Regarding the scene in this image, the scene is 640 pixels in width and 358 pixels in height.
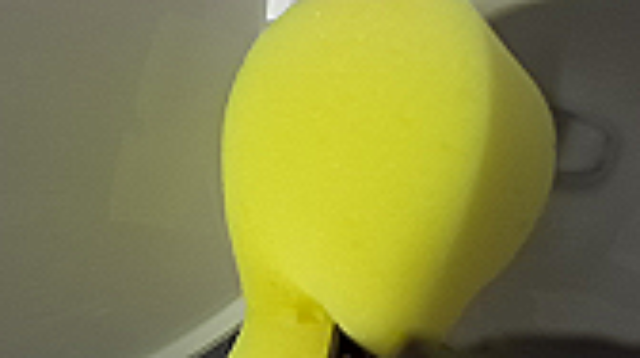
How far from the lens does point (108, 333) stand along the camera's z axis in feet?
0.756

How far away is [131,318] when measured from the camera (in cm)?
23.6
